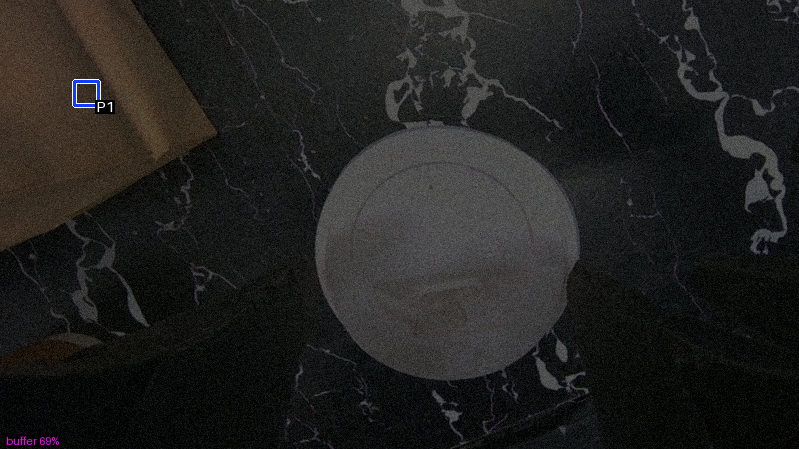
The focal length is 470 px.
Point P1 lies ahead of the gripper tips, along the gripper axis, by 5.5 cm.
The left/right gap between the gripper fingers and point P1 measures 12.6 cm to the left.
